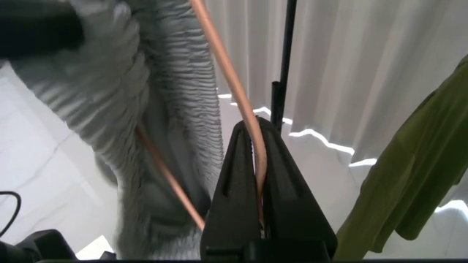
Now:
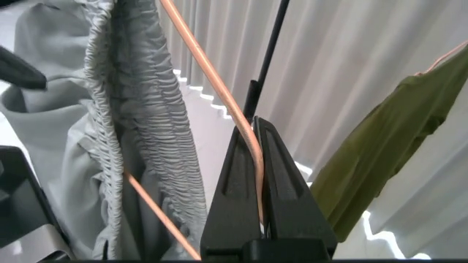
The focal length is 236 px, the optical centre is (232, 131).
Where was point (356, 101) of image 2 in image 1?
[390, 66]
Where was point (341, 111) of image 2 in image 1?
[374, 81]
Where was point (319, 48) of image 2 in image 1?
[333, 18]
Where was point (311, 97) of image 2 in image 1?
[335, 73]
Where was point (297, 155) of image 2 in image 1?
[333, 137]
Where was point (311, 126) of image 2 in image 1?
[342, 103]
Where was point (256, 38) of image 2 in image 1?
[260, 24]
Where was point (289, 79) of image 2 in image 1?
[307, 59]
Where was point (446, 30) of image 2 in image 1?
out of view
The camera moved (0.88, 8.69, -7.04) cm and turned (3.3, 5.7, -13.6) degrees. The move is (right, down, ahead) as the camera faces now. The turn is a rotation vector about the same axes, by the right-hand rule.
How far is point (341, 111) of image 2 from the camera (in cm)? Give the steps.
In image 1: (374, 81)
Lens distortion: small
With the camera's turn undone = (374, 81) rotated by (-3.3, -5.7, 13.6) degrees = (349, 127)
Shift in y = 127 - 111 = 16 px
Pixels from centre = 127 - 131 = -4 px
Depth = (focal length × move down - pixels from centre × move ahead) / shift = (236 × 8.69 - (-4) × (-7.04)) / 16 = (2050.84 - 28.16) / 16 = 2022.68 / 16 = 126.4 cm
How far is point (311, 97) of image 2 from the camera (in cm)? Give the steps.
In image 1: (335, 73)
Lens distortion: small
With the camera's turn undone = (335, 73) rotated by (-3.3, -5.7, 13.6) degrees = (316, 111)
Shift in y = 111 - 97 = 14 px
Pixels from centre = 111 - 131 = -20 px
Depth = (focal length × move down - pixels from centre × move ahead) / shift = (236 × 8.69 - (-20) × (-7.04)) / 14 = (2050.84 - 140.8) / 14 = 1910.04 / 14 = 136.4 cm
